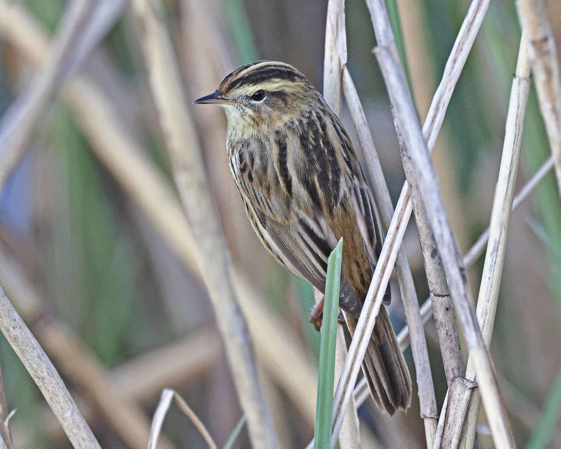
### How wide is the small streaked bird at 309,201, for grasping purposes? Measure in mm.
41 mm

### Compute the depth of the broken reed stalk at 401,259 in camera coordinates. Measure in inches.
8.8 in

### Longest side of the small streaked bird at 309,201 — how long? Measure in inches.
5.0 in

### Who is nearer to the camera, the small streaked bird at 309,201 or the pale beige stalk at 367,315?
the pale beige stalk

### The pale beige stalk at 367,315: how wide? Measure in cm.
0.4 cm

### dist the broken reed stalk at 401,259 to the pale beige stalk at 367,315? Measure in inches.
1.1 in

